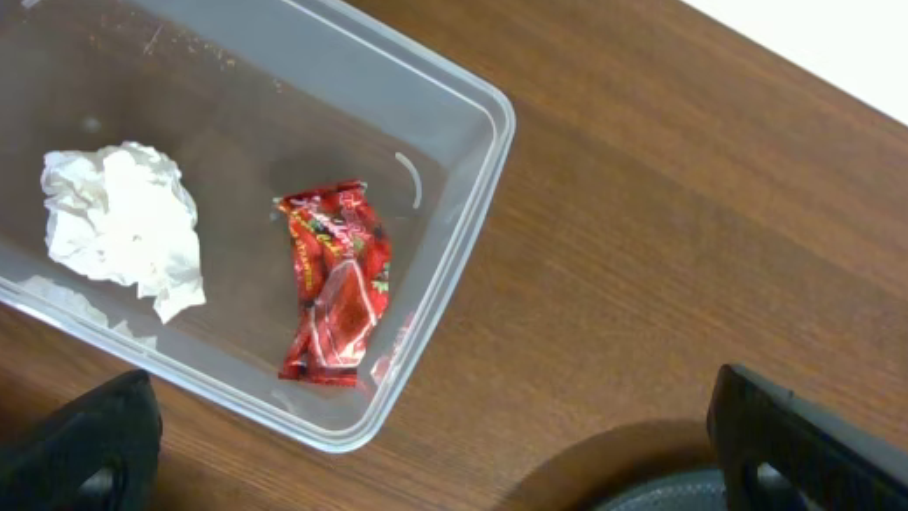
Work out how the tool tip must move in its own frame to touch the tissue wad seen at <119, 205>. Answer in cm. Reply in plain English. The hand-frame displacement from the fingertips to the tissue wad seen at <119, 205> is 16.0 cm to the left, 5.6 cm down and 18.0 cm forward.
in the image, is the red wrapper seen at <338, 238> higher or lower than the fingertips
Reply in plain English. The red wrapper seen at <338, 238> is higher in the image.
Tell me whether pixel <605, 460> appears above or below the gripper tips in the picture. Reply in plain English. Pixel <605, 460> appears below the gripper tips in the picture.
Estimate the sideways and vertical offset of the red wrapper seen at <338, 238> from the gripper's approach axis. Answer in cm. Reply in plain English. The in-plane displacement from the gripper axis to the red wrapper seen at <338, 238> amounts to 5.7 cm to the left and 9.0 cm down.
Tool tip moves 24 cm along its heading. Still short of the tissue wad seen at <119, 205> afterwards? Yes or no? no
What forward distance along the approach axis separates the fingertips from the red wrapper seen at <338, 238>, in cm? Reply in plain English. Along where the gripper points, the separation between its tips and the red wrapper seen at <338, 238> is 20.8 cm.
